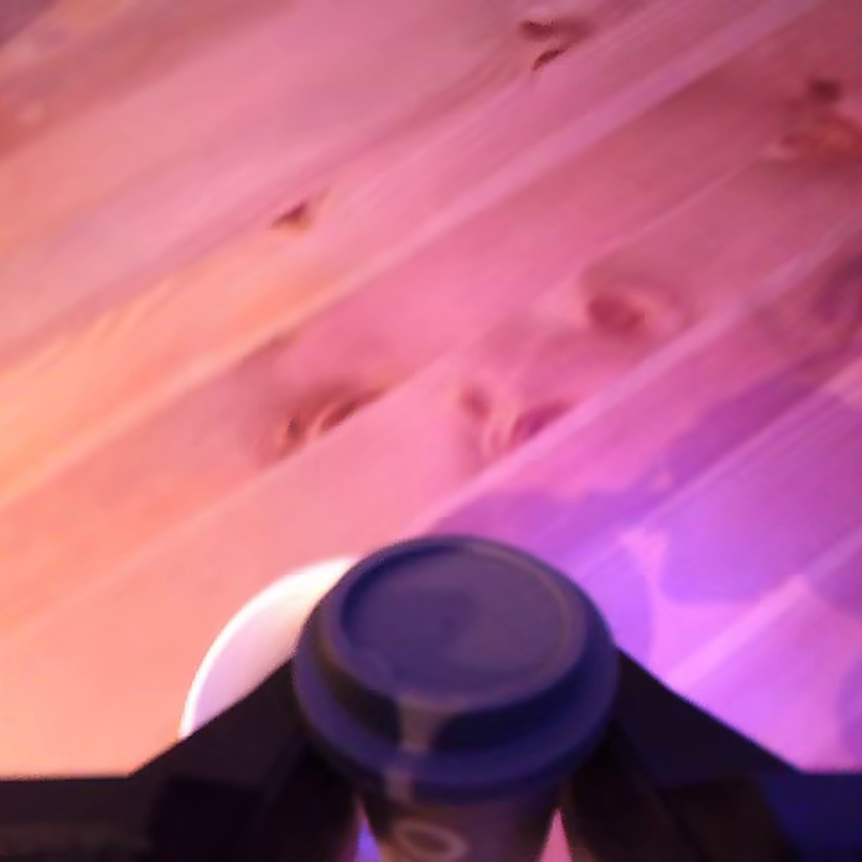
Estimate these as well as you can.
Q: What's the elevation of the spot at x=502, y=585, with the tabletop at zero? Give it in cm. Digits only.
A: 19.0
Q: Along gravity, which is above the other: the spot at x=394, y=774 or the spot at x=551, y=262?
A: spot at x=394, y=774
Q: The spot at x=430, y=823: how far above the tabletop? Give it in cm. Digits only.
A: 19.1
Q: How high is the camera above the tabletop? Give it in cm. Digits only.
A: 27.8
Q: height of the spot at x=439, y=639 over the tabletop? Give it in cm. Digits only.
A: 19.5
